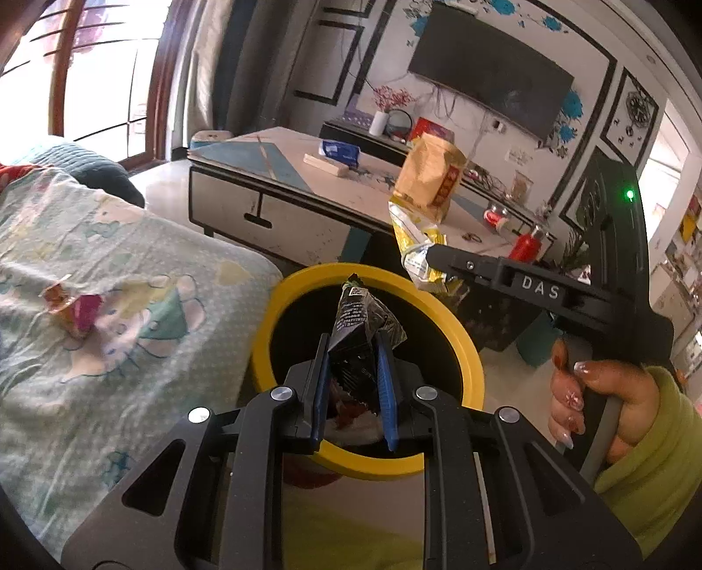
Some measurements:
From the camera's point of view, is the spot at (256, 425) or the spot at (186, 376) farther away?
The spot at (186, 376) is the more distant one.

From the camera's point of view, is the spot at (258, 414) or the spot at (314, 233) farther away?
The spot at (314, 233) is the more distant one.

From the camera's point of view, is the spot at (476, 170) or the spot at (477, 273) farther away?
The spot at (476, 170) is the more distant one.

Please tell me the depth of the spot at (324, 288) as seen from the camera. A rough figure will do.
Roughly 35 cm from the viewpoint.

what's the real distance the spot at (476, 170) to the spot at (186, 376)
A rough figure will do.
227 cm or so.

